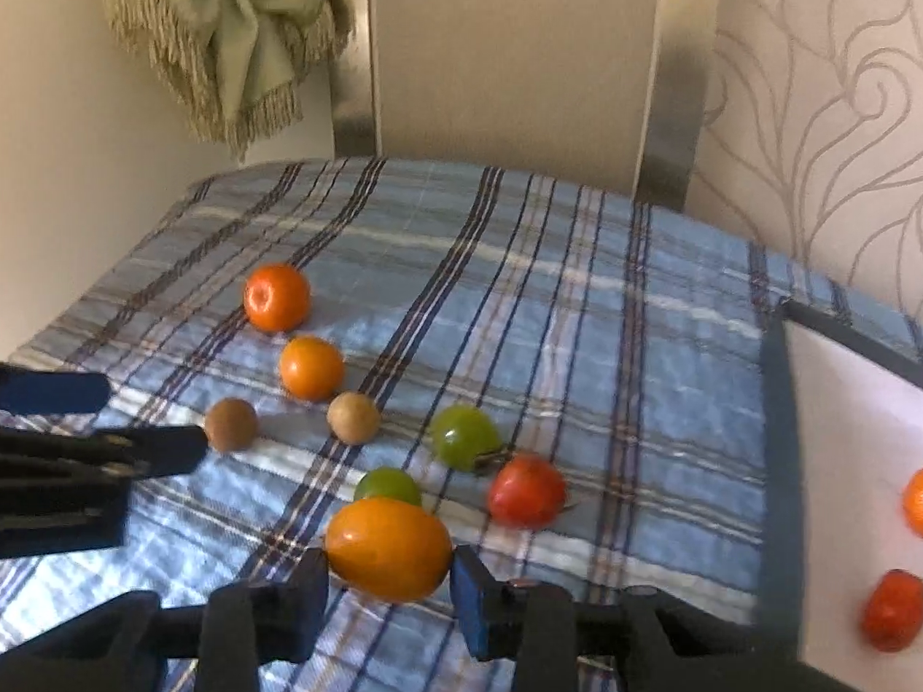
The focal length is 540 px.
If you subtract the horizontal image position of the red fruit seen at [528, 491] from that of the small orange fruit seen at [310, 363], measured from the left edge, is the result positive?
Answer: no
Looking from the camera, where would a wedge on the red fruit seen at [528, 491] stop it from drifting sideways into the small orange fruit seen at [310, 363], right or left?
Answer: left
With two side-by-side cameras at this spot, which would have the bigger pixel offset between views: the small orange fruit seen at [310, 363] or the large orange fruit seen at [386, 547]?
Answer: the large orange fruit
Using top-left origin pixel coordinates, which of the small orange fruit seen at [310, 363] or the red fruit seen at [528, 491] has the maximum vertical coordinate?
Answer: the red fruit
